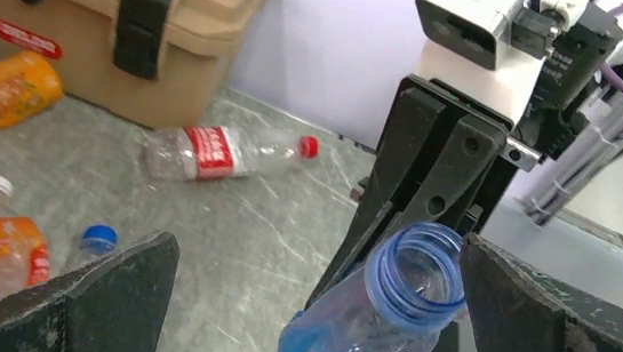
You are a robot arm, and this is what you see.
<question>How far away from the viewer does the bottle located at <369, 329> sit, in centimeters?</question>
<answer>16.6 centimeters</answer>
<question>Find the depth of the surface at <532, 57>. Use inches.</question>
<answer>8.6 inches</answer>
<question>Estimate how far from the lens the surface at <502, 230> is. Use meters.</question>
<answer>0.797 meters</answer>
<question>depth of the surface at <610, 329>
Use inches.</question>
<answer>2.9 inches</answer>
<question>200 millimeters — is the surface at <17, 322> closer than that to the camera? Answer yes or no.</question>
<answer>yes</answer>
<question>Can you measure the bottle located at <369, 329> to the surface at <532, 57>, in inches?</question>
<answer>5.7 inches</answer>
